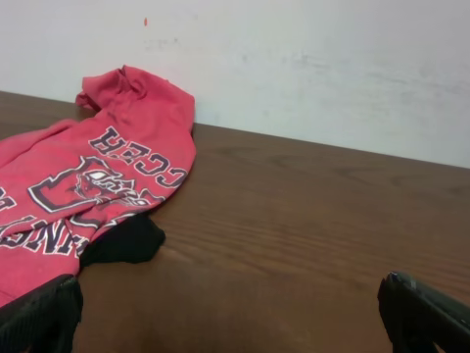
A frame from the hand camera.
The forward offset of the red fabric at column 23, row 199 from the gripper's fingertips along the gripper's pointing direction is 20.1 cm.
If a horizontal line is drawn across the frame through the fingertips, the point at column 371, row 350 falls below it.
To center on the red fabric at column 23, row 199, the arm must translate left.
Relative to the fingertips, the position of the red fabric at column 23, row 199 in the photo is higher.
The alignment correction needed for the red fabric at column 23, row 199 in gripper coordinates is 20.7 cm to the left and 8.6 cm down.
